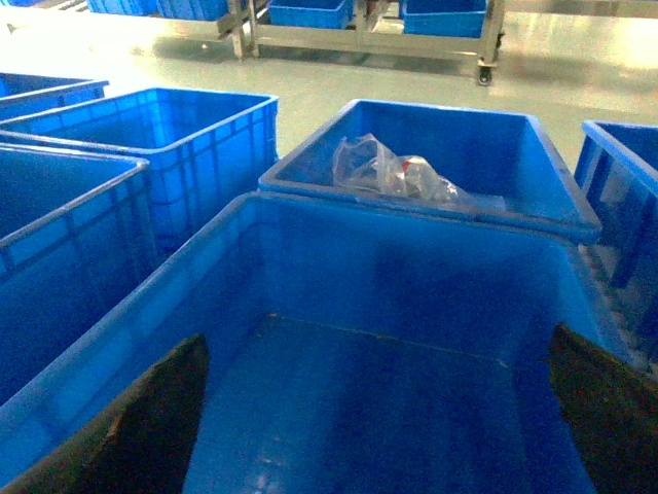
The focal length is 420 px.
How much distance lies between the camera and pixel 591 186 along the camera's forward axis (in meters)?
0.683

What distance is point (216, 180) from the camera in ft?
2.275

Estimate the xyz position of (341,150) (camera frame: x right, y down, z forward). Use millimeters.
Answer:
(3, -177, 692)

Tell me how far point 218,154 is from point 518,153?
1.784ft

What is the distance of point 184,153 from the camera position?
0.592 metres

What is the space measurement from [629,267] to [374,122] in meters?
0.525

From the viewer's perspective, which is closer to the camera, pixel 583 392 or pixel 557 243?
pixel 583 392

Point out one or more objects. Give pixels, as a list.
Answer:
- clear plastic bag (396, 173)

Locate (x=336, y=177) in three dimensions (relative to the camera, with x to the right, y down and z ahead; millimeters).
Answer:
(-5, -125, 652)

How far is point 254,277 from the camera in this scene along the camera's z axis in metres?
0.454

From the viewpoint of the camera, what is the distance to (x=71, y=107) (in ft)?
2.483

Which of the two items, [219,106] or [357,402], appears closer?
[357,402]

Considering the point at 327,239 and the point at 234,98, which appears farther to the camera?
the point at 234,98

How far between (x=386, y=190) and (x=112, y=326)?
1.452 feet

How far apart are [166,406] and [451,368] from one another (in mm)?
399

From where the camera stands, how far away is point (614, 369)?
80 millimetres

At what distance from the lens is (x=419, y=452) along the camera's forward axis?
0.367 m

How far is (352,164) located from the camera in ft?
2.239
